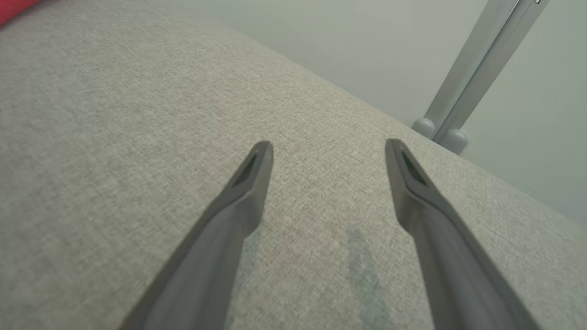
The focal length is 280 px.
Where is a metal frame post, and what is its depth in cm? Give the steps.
Location: (501, 29)
Edge pixels: (483, 10), (525, 36)
Size in the image = √((525 − 483)² + (36 − 10)²) = 49 px
True size ≈ 6.7 cm
Distance from the camera = focal length × true size ÷ size in the image = 280 × 6.7 ÷ 49 = 38.3 cm
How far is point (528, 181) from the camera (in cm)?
44.5
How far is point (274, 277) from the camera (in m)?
0.095
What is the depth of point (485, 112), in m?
0.447
